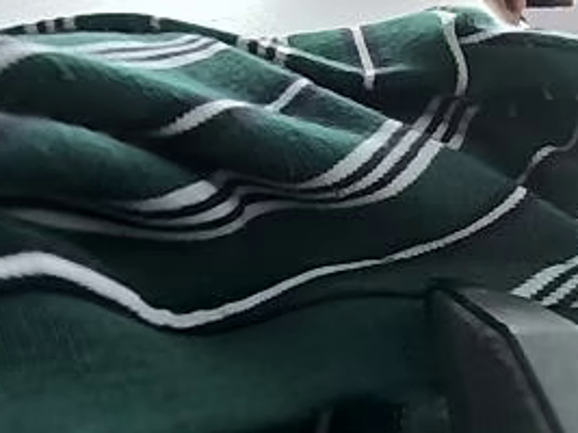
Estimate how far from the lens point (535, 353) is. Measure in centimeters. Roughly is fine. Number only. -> 7
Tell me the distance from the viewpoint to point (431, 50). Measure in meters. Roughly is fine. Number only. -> 0.13
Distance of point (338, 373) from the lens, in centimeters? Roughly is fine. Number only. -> 9
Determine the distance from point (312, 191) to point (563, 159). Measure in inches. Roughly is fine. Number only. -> 2
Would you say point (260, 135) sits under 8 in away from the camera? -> yes
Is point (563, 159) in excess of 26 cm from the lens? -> no
